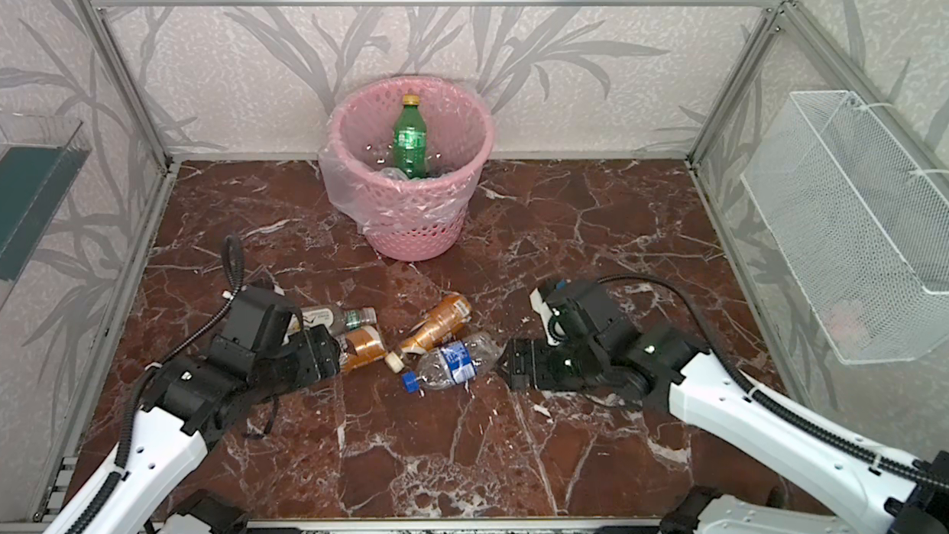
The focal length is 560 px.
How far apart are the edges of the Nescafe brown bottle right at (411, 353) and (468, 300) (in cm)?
12.5
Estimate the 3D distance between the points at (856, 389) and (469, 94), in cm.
75.1
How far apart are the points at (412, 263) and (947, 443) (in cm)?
77.8
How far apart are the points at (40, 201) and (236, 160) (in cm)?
58.6
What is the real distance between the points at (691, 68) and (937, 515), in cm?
86.6
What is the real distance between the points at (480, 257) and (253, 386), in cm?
59.7
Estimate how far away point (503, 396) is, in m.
0.897
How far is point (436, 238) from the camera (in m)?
1.006
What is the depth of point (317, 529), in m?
0.782
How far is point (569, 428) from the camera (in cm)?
86.7
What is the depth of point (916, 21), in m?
0.760
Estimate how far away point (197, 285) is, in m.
1.040
